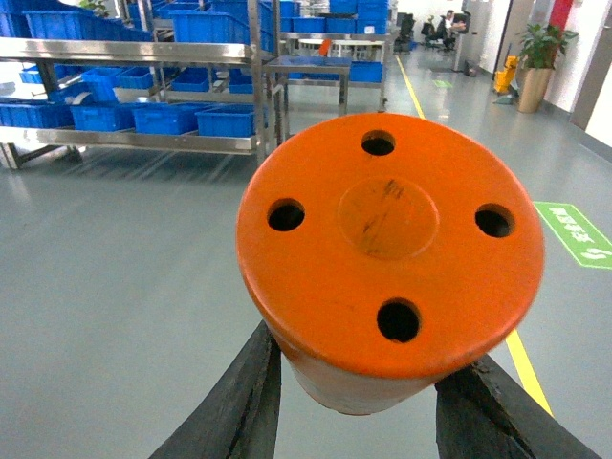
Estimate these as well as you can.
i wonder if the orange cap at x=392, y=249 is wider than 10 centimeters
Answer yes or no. No.
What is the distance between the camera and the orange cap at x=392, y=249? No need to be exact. About 0.07 meters.
